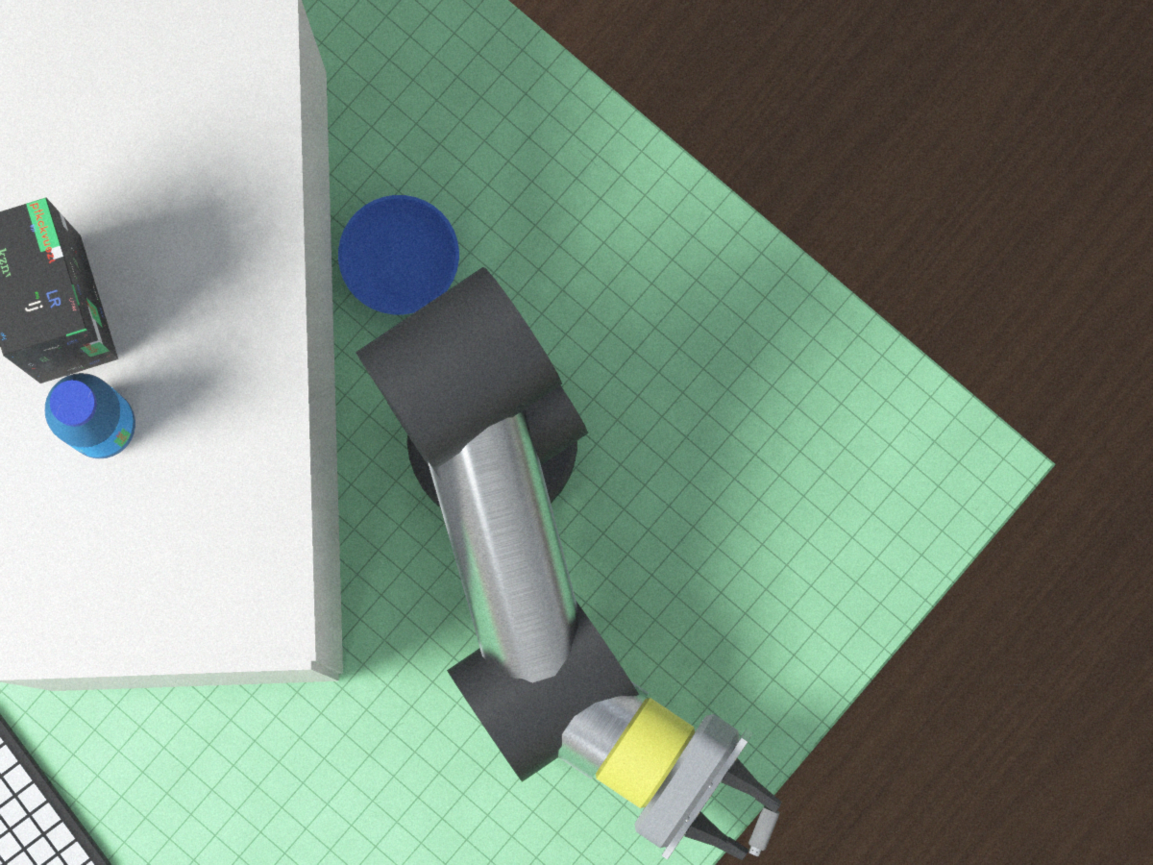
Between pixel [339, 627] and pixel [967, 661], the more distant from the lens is pixel [967, 661].
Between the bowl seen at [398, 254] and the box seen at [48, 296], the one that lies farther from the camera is the bowl.
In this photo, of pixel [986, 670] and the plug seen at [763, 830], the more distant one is pixel [986, 670].
